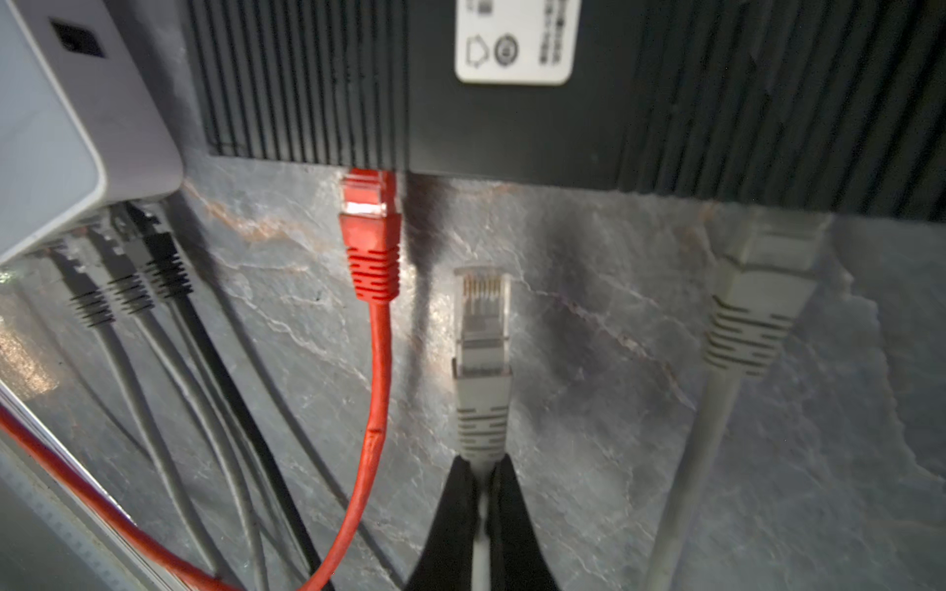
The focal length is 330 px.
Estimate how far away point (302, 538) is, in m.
0.156
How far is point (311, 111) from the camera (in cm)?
6.6
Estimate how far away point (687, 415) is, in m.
0.095
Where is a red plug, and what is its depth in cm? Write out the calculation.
Pixel: (369, 218)
Edges: (342, 235), (399, 237)
Size in the image = √((399 − 342)² + (237 − 235)²) = 57 px
Actual size ≈ 1.4 cm
Distance = focal length × actual size ÷ size in the image = 330 × 1.4 ÷ 57 = 8.1 cm
